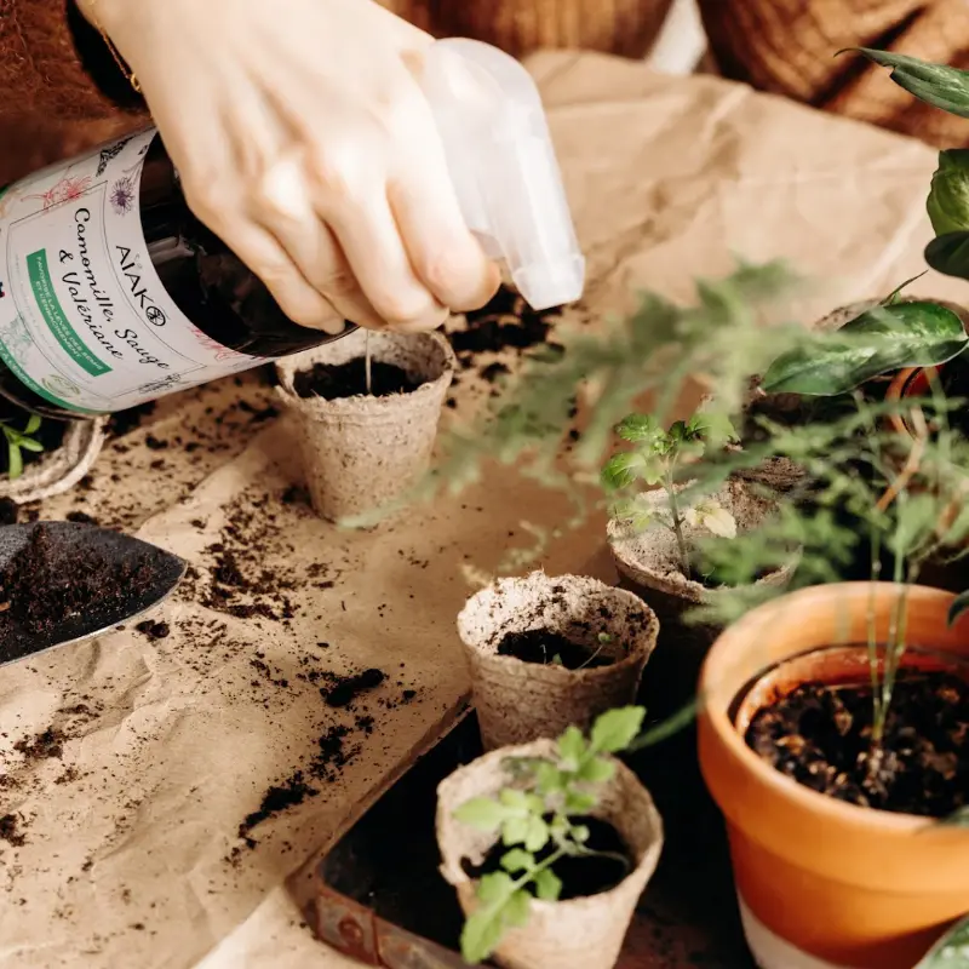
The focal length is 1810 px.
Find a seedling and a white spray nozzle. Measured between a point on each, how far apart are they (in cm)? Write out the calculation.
Seedling: at (666, 472), depth: about 57.0 cm
White spray nozzle: at (504, 167), depth: about 49.1 cm
Offset in the image plane: about 9.7 cm
Depth offset = 57.0 - 49.1 = 7.9 cm
Total distance = sqrt(offset in the image plane^2 + depth offset^2) = sqrt(9.7^2 + 7.9^2) = 12.5 cm
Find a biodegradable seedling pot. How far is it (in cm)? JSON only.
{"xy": [552, 686], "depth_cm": 50.7}
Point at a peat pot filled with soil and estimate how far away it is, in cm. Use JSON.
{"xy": [681, 586], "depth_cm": 54.4}
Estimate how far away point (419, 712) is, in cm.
57.9
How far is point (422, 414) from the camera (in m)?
0.647
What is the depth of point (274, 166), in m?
0.502
